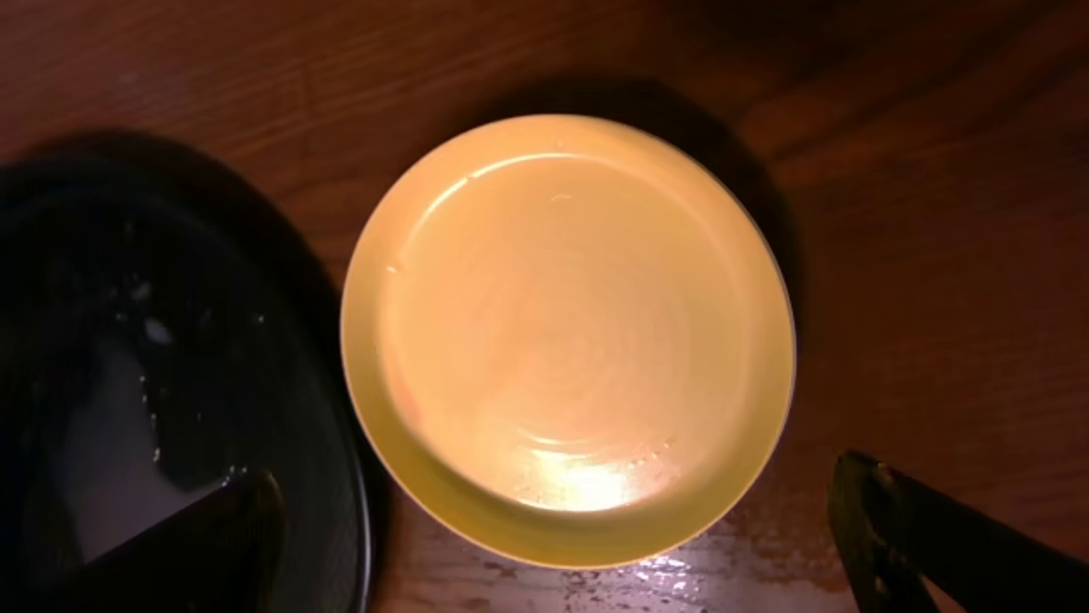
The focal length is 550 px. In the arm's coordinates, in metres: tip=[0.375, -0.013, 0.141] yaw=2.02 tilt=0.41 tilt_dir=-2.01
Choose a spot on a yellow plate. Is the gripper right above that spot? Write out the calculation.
Yellow plate: pixel (569, 329)
Going straight down, the gripper lands at: (631, 351)
Error right in the image: about -0.027 m
Error up in the image: about 0.009 m
Image right, in the arm's axes = (cos(yaw), sin(yaw)) = (cos(2.02), sin(2.02)) = (-0.434, 0.901)
Image up, in the arm's axes = (-sin(yaw), cos(yaw)) = (-0.901, -0.434)
Move = error right * image right + error up * image up = -0.027 * (-0.434, 0.901) + 0.009 * (-0.901, -0.434) = (0.004, -0.028) m
Target = tip + move = (0.375, -0.013) + (0.004, -0.028) = (0.379, -0.041) m
Distance to move = sqrt(0.004^2 + (-0.028)^2) = 0.028 m
Lined up (within 0.02 m)? 0.028 >= 0.02, so no
